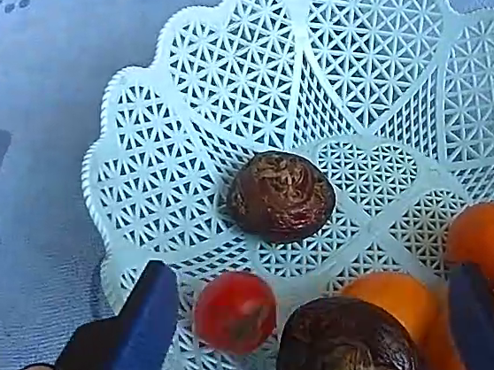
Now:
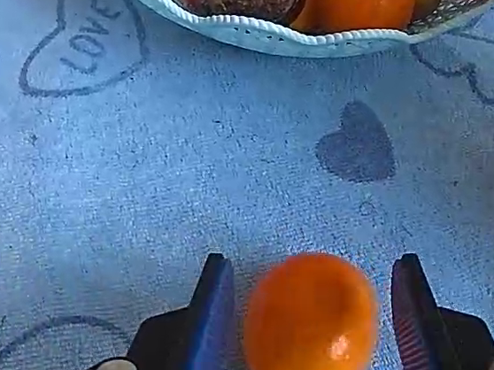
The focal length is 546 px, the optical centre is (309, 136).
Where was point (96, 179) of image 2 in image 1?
out of view
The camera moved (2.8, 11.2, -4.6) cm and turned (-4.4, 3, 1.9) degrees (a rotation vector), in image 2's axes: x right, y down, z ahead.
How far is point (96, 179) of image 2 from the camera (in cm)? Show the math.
Same point in image 1: out of view, so can't triangulate
Depth by eye ≈ 18.1 cm
